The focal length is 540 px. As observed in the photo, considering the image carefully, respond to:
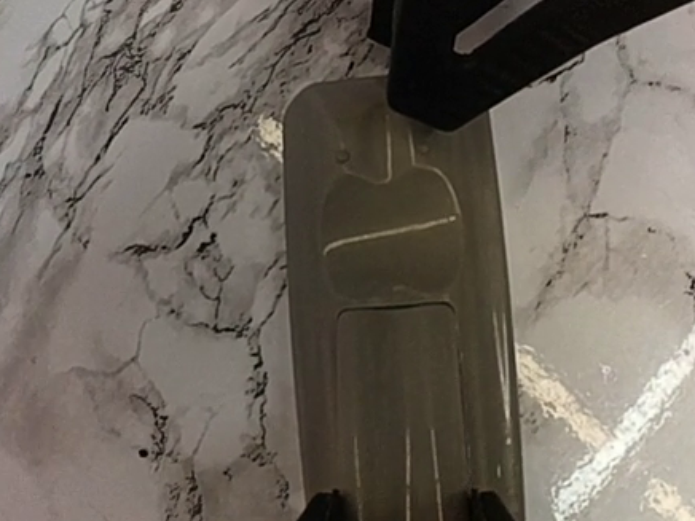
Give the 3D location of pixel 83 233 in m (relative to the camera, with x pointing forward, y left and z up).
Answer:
(0.149, 0.079, 0.007)

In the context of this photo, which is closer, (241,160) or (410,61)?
(410,61)

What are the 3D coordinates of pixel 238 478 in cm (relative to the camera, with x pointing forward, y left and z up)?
(13.3, 3.0, -5.8)

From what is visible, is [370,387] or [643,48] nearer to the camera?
[370,387]

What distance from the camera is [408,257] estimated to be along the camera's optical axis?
0.354ft

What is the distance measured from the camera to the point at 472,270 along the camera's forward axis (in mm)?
108

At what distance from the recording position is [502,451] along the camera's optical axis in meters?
0.11

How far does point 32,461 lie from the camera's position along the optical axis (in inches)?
5.73

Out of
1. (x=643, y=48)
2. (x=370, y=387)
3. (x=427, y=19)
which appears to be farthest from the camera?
(x=643, y=48)

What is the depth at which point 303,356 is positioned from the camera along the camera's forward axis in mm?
113

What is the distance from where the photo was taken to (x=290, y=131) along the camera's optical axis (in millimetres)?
123

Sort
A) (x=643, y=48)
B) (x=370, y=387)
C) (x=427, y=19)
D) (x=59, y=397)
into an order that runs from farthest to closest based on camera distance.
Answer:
(x=59, y=397), (x=643, y=48), (x=370, y=387), (x=427, y=19)

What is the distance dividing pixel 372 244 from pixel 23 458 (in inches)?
5.31

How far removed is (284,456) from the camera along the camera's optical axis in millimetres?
132

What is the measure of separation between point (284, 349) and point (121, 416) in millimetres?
54

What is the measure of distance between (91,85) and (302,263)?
0.10 m

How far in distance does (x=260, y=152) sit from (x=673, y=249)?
11.1 cm

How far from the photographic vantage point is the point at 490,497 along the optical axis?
0.09 metres

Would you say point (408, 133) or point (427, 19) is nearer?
point (427, 19)

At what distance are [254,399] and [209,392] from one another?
1.3cm

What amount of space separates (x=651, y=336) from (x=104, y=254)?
15.0 cm

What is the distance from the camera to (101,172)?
0.15 metres

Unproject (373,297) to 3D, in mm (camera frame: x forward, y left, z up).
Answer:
(108, -5, -7)
